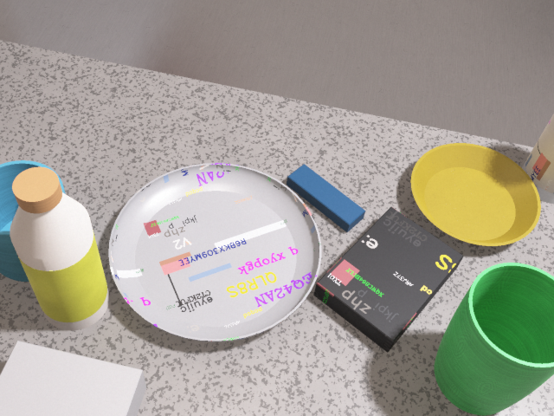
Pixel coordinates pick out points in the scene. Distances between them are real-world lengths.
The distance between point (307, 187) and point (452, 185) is 15 cm.
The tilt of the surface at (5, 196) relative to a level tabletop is 90 deg.
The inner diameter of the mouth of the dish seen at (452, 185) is 12 cm.
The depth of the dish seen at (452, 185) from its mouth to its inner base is 2 cm.
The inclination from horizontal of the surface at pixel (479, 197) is 0 deg.
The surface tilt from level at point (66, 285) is 90 deg.
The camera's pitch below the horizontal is 53 deg.
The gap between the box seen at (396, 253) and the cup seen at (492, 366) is 3 cm.
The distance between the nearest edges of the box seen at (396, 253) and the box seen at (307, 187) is 2 cm.
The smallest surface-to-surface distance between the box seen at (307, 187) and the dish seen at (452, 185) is 5 cm.
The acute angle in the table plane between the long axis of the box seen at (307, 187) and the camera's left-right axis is 44 deg.
